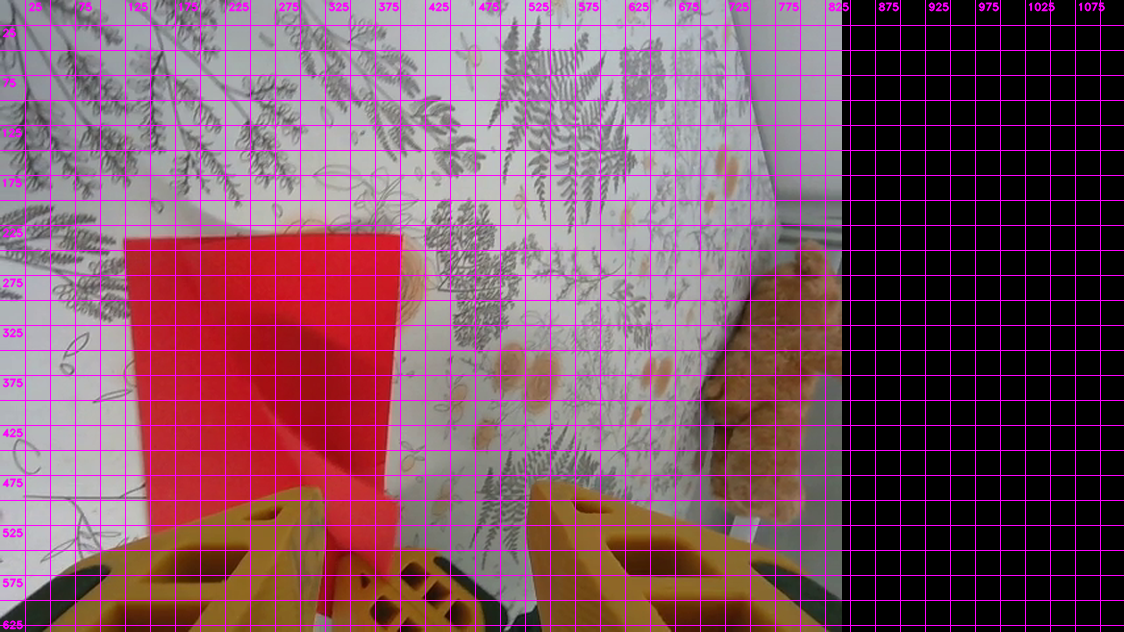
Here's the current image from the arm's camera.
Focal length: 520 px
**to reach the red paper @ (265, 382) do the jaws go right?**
No.

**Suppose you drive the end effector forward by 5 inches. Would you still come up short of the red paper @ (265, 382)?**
No.

